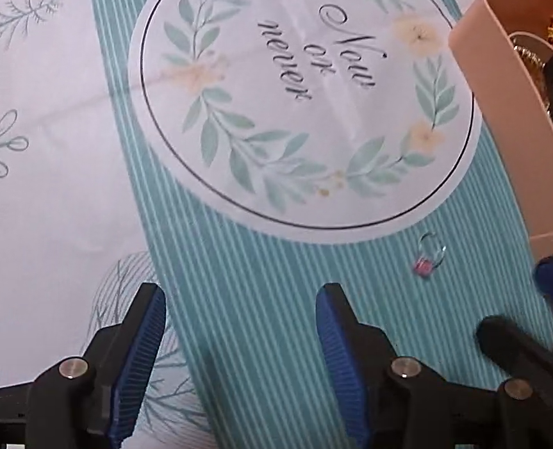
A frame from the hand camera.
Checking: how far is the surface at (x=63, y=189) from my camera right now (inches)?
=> That's 6.8 in.
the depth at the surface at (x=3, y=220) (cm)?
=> Roughly 16.5 cm.
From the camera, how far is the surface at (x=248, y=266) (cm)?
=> The depth is 17.9 cm.
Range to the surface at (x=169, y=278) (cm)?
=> Estimated at 17.3 cm.
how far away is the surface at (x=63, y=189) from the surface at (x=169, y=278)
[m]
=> roughly 0.068 m
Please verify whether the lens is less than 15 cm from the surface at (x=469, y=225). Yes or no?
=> No
